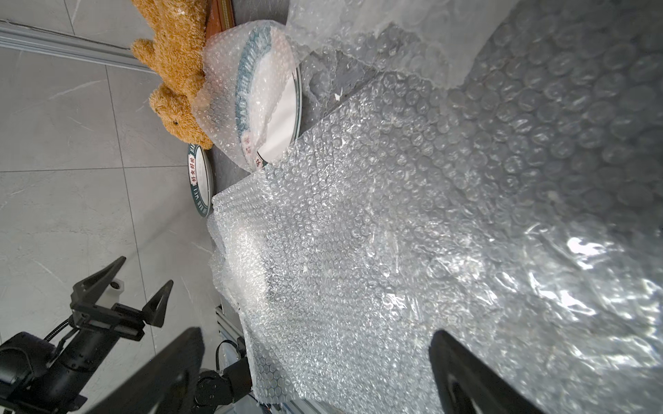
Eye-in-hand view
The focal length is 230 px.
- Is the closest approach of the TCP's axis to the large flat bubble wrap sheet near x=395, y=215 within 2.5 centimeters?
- No.
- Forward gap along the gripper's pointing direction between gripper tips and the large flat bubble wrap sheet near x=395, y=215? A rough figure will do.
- 11 centimeters.
